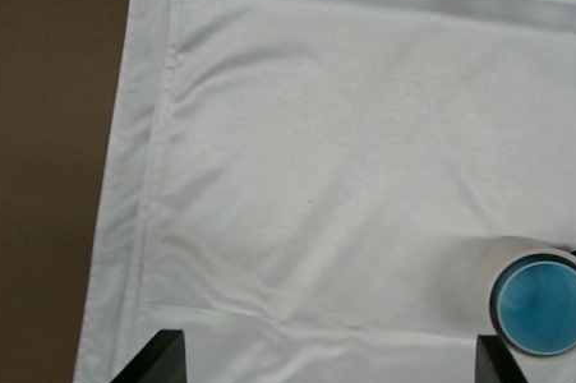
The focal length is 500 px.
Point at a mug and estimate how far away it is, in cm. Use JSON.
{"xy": [539, 289], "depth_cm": 41.2}
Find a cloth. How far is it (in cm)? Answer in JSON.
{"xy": [335, 120], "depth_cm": 48.5}
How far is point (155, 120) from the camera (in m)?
0.493
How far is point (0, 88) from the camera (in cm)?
50.4
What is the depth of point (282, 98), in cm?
48.7
